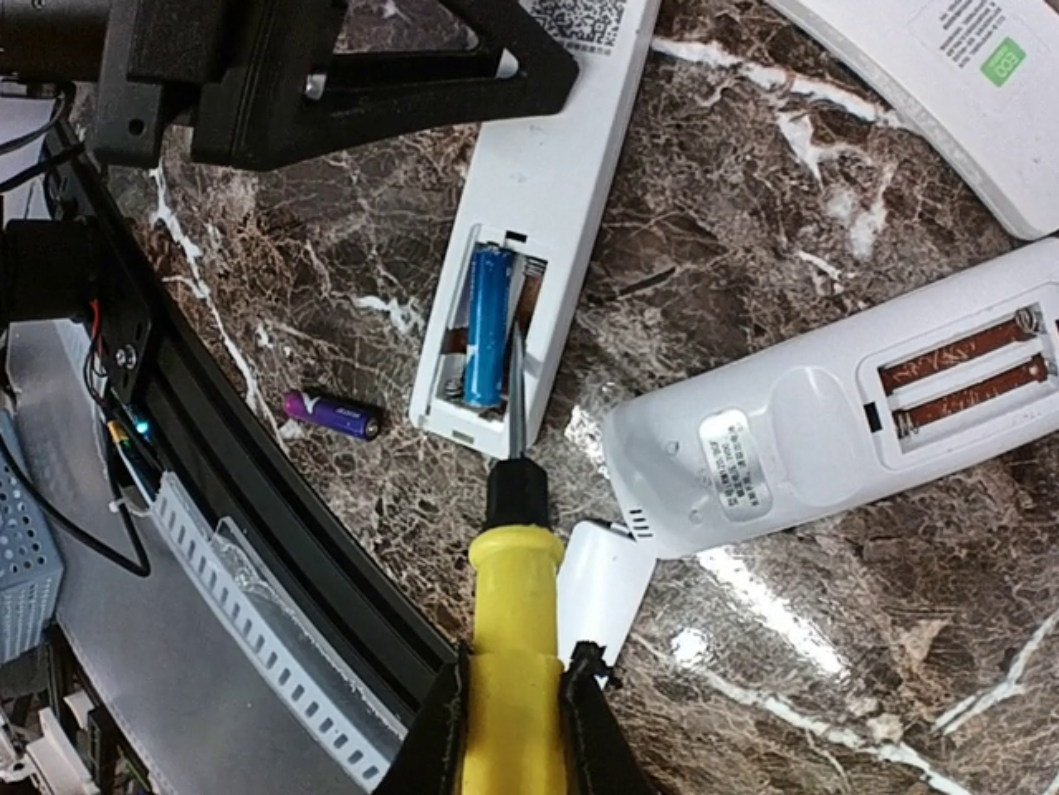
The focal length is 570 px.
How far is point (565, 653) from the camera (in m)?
0.168
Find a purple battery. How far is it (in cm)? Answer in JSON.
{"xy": [351, 418], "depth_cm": 19.3}
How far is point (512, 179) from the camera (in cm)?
14.2
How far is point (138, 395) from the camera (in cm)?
27.6
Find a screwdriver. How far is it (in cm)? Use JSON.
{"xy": [513, 757], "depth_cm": 6.6}
